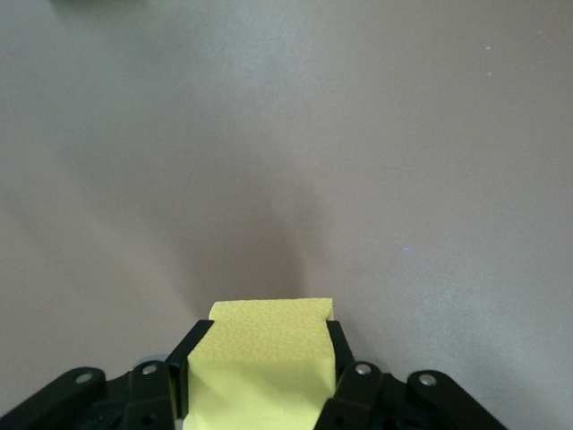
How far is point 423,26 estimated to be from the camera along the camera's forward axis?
0.206m

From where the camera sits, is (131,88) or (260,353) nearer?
(260,353)

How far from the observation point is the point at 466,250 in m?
0.215

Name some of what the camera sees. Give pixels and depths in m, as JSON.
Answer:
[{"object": "yellow block", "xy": [269, 346], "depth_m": 0.134}]

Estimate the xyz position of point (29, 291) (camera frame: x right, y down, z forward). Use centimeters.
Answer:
(-18.5, 5.2, 24.6)

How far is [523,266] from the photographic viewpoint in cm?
21.2

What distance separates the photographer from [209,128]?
223 millimetres

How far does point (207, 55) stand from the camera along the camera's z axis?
21.9 centimetres

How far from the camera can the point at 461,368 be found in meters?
0.222

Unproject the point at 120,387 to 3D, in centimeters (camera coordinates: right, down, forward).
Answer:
(-5.5, 5.5, 11.2)

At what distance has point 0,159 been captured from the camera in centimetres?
23.9

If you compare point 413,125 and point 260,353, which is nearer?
point 260,353

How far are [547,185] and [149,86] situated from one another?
0.256 metres

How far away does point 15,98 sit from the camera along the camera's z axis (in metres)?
0.235

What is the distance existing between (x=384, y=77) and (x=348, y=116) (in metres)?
0.032

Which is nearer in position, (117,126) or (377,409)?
(377,409)

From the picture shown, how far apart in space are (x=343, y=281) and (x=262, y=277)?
52mm

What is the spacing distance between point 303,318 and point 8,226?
0.227 metres
